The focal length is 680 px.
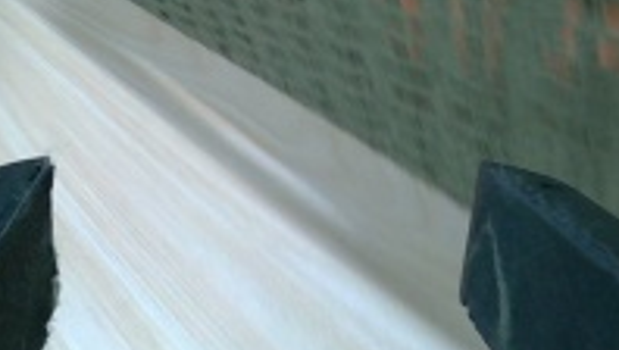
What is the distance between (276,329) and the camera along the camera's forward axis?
0.807 feet

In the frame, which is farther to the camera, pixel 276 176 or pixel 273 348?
pixel 276 176

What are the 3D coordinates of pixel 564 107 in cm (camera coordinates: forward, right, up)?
(17.6, 6.0, 1.7)

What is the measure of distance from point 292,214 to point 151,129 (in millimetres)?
92

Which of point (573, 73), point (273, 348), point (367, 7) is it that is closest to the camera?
point (573, 73)

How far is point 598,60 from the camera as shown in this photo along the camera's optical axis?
0.514 feet

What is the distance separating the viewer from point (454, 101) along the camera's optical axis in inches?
8.31

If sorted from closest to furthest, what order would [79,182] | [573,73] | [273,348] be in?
1. [573,73]
2. [273,348]
3. [79,182]

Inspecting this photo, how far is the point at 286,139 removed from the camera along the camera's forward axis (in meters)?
0.295

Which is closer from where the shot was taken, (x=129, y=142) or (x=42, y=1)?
(x=129, y=142)

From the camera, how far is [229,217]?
279mm

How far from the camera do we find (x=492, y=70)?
0.613 ft

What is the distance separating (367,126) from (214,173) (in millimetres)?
71

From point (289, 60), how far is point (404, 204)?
7.4 centimetres

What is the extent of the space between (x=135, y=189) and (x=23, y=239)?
0.225 metres

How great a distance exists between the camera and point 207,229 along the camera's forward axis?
0.278 m

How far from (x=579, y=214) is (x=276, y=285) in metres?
0.178

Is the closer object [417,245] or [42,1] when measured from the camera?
[417,245]

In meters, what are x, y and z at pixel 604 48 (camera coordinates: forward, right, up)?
(0.152, 0.060, 0.027)

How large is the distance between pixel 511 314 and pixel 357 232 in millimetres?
164

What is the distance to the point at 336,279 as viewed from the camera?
0.823 feet

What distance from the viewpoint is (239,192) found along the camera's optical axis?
285mm

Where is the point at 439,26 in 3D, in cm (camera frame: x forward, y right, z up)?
(19.0, 3.4, 4.0)
